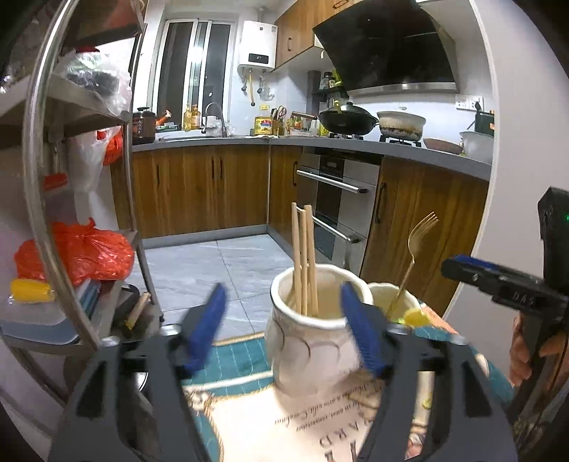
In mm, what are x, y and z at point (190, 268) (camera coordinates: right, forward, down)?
(-589, 1305, 224)

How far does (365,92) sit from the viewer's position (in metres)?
1.22

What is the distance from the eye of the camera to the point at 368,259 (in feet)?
2.66

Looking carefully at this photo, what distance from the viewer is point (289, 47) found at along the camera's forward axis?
4.456 feet

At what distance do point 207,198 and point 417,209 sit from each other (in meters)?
1.36

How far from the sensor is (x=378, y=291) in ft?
0.77

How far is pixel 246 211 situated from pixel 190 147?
2.170 ft

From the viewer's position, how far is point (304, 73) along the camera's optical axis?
1.66 m

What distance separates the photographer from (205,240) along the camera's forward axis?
5.380 feet

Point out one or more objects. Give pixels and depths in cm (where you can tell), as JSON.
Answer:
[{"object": "oven", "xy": [338, 199], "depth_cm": 94.1}, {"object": "white ceramic jar", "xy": [309, 341], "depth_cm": 14.6}, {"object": "teal-bordered mat", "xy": [242, 359], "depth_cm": 23.1}, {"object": "orange sack", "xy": [89, 256]}]

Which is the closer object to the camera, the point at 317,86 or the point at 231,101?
the point at 317,86

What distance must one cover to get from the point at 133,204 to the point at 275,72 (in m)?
1.93

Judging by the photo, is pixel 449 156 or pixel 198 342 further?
pixel 449 156

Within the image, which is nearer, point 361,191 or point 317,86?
point 361,191

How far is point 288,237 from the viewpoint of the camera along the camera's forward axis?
4.880ft

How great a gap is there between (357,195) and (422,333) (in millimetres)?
643

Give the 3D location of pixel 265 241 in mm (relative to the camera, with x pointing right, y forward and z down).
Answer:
(-135, 1723, 62)

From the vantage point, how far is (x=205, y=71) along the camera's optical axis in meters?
1.63
